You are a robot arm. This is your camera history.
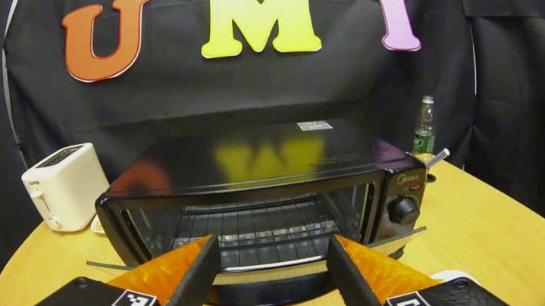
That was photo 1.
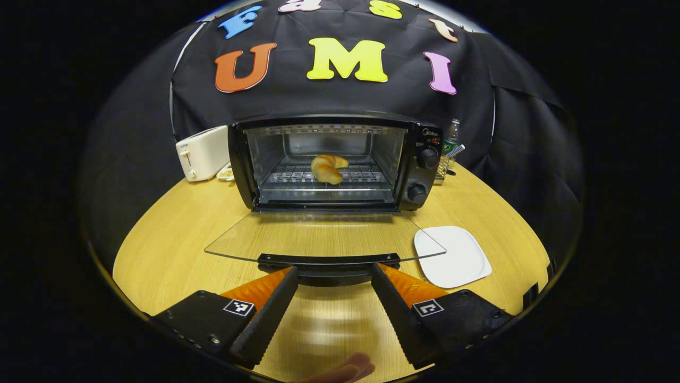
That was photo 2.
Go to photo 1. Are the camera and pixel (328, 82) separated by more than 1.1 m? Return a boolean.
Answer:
False
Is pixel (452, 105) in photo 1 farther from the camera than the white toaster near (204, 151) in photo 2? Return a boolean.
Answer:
True
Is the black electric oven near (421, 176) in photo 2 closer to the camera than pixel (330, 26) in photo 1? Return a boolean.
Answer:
True
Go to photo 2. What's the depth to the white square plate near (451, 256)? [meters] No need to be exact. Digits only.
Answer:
0.20
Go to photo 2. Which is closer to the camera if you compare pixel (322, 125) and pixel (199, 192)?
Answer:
pixel (322, 125)
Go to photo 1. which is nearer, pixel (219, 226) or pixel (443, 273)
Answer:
pixel (443, 273)
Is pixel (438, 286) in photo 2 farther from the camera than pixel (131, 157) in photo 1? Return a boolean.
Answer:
False
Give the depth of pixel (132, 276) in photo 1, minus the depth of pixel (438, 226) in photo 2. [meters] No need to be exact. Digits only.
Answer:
-0.17
